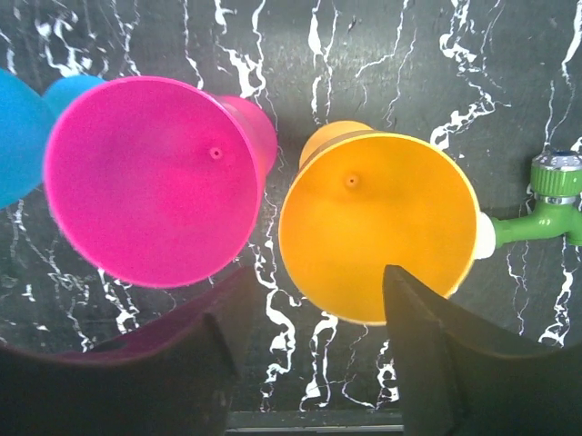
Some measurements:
Q: From the camera, how far is the spot at pixel <402, 331>?
A: Close to 11.9 centimetres.
Q: What's the camera depth reading for the spot at pixel <302, 91>?
A: It's about 30.2 centimetres away.
Q: Depth check: which is nearer the camera, the green tap at <553, 213> or the spot at pixel <549, 298>?
A: The closer one is the green tap at <553, 213>.
Q: distance from camera to the spot at pixel <78, 297>?
A: Maybe 35.9 centimetres.
Q: Say the depth of the spot at pixel <205, 46>.
A: I'd say 29.7 centimetres.
Q: what is distance of the spot at pixel <526, 193> to the camera
A: The spot at pixel <526, 193> sits about 31.6 centimetres away.
Q: The spot at pixel <526, 193> to the spot at pixel <402, 331>, how far?
A: The distance is about 26.3 centimetres.
